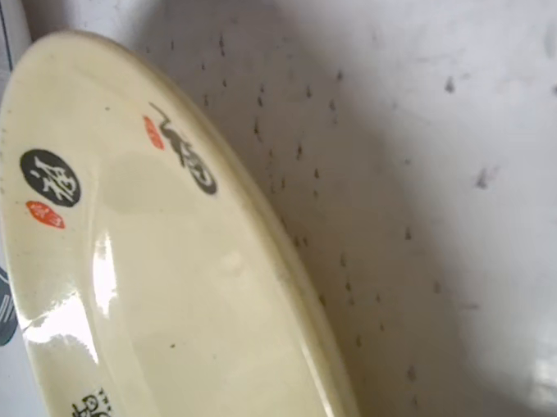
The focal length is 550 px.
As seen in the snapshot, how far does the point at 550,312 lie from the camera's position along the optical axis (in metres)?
0.071

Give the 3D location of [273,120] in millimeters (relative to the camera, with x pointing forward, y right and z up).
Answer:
(113, 0, 17)

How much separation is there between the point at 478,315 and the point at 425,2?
4.5 centimetres

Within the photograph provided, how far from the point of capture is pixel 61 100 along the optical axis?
0.136 m

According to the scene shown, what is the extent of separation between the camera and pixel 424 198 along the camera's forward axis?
84 mm

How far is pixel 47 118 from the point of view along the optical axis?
144 mm

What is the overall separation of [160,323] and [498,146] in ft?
0.357

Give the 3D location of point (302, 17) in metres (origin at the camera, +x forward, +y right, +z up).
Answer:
(0.101, 0.005, 0.032)

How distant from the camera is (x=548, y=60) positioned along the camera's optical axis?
65 millimetres

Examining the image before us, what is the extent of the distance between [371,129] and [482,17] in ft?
0.084

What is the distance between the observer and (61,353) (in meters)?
0.191

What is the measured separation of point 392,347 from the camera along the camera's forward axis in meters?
0.096

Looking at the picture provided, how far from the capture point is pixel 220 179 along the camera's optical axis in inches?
3.27

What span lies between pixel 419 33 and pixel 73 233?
124 millimetres

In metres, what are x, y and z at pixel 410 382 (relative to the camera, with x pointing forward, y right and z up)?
(0.094, 0.024, -0.029)

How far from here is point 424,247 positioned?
0.086m
